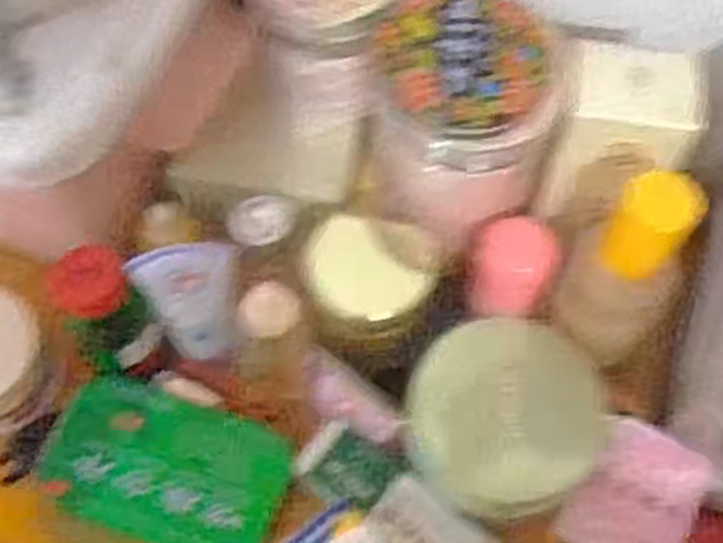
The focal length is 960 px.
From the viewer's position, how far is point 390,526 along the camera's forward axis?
0.44 metres

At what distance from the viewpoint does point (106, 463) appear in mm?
453

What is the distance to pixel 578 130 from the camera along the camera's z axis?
0.40 m

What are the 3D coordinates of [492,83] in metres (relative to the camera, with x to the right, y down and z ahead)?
(0.053, -0.076, 0.385)

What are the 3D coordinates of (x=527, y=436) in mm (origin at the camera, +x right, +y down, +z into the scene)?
(77, 77, 450)

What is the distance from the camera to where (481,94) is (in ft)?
1.26

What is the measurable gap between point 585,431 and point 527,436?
0.03 m

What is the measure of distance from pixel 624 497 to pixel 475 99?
0.695ft

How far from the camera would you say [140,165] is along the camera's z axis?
0.46 m

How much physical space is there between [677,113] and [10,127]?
26.9 cm

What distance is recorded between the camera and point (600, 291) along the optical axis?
43.6 cm

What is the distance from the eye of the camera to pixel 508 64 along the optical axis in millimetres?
386

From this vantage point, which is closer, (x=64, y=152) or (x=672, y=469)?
(x=64, y=152)

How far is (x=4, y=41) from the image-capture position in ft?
1.30

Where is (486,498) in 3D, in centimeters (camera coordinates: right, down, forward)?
(5.8, 10.5, 45.0)

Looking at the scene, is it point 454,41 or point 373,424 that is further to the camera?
point 373,424

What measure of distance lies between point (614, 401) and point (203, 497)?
0.681 ft

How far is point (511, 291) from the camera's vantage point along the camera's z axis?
17.62 inches

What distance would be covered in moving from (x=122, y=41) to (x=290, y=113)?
95 mm

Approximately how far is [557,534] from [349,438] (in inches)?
4.34

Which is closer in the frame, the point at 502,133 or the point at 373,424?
the point at 502,133
